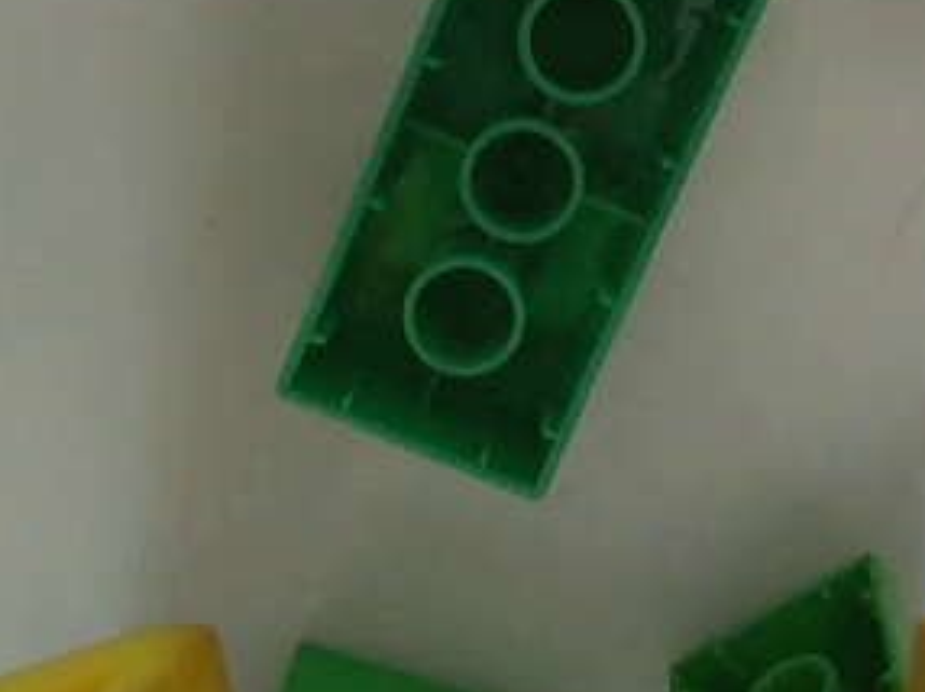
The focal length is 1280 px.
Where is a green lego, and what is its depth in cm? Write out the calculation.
Pixel: (593, 14)
Edge pixels: (390, 114), (662, 227)
Size in the image = √((662 − 390)² + (227 − 114)²) = 295 px
True size ≈ 3.1 cm
Distance from the camera = focal length × true size / size in the image = 1280 × 3.1 / 295 = 13.5 cm
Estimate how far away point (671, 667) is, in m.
0.17
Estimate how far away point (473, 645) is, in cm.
16.8
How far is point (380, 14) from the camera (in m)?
0.15
